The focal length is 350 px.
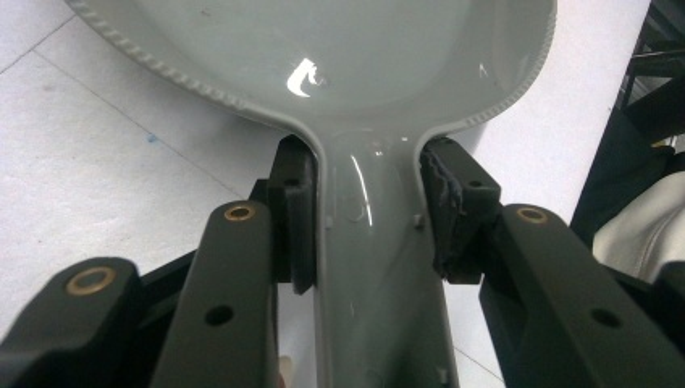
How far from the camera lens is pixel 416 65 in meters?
0.131

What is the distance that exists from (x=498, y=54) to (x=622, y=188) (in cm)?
26.0

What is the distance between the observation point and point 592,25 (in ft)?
0.626

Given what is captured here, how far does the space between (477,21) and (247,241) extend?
129 mm

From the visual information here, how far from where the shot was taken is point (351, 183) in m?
0.092

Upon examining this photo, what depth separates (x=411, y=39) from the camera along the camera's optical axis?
0.436 ft

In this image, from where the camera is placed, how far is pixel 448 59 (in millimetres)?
134

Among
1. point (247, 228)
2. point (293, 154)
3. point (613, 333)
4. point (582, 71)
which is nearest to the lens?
point (613, 333)

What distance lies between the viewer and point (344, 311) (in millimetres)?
81

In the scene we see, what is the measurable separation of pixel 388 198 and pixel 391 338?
0.113 ft

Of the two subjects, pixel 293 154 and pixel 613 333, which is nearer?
pixel 613 333

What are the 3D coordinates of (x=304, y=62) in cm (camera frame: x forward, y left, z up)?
(11.7, 1.2, 4.4)

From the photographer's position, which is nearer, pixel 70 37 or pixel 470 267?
pixel 470 267

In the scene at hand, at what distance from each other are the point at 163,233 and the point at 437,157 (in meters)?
0.084

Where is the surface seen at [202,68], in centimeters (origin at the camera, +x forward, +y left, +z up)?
(10.3, 4.1, 3.7)

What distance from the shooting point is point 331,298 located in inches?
3.24

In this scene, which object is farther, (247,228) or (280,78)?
(280,78)

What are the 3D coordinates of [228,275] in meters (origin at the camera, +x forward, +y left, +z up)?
(0.061, 0.019, -0.014)

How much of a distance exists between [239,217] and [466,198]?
51 millimetres

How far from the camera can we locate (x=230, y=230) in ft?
0.236

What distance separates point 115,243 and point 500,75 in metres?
0.135

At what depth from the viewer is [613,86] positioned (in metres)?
0.185

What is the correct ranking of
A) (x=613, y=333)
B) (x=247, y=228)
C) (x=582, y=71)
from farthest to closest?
(x=582, y=71) → (x=247, y=228) → (x=613, y=333)
